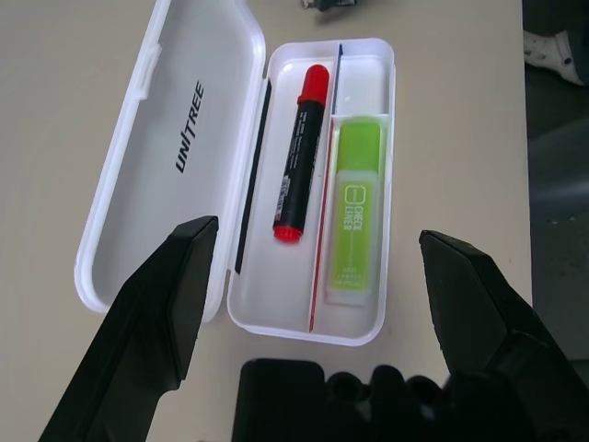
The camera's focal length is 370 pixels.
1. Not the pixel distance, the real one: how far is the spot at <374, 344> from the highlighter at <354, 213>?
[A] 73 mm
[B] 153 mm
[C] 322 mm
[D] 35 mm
A
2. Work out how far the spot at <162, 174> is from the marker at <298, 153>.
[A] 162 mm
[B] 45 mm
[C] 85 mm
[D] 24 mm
C
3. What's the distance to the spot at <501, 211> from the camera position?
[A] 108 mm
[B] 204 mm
B
